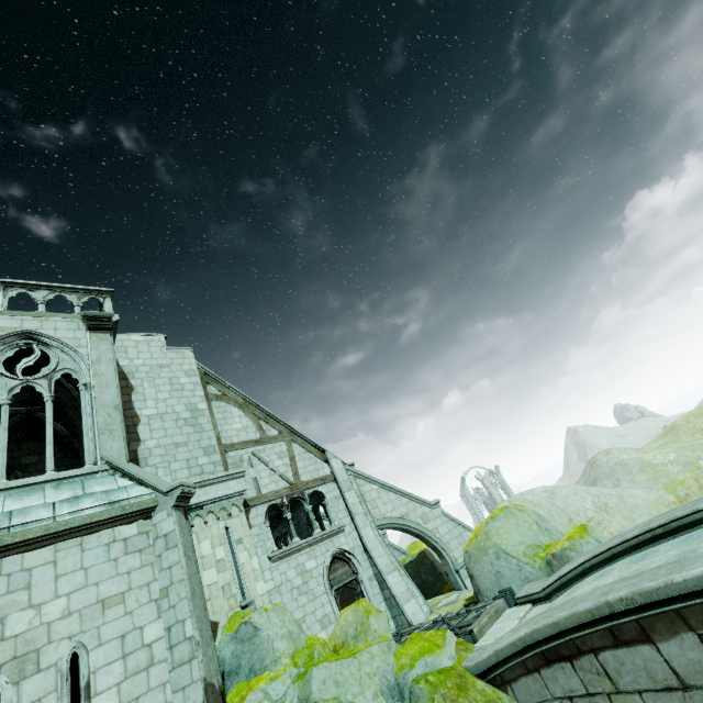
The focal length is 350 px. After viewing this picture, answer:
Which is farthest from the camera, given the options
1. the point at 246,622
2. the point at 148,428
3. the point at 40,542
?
the point at 148,428

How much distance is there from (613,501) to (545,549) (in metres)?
37.0

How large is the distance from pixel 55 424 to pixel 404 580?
15.0 m

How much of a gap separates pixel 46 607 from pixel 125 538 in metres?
1.47

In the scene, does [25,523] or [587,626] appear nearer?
[587,626]

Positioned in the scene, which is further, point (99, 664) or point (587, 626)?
point (99, 664)

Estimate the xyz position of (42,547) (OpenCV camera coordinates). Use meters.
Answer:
(-5.87, 3.72, 6.68)

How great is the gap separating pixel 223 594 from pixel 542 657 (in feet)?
27.9

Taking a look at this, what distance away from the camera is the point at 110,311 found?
11.7 metres

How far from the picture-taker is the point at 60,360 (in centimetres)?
1005

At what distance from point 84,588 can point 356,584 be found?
9931mm

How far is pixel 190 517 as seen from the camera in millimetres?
11125

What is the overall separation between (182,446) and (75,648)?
23.2 feet

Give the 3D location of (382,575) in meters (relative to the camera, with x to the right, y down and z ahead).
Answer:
(1.22, 8.72, 13.71)

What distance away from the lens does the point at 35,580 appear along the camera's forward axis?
6367 millimetres

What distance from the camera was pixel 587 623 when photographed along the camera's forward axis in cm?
532

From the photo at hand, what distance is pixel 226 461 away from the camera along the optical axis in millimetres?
13805

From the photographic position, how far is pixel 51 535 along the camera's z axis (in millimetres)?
6750

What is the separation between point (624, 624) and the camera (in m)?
5.07

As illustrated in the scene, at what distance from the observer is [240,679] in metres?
7.81

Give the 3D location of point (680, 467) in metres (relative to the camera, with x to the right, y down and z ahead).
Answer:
(37.20, 13.11, 39.75)

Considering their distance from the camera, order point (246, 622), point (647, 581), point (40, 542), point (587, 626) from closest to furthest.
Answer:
1. point (647, 581)
2. point (587, 626)
3. point (40, 542)
4. point (246, 622)

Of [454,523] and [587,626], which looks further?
[454,523]
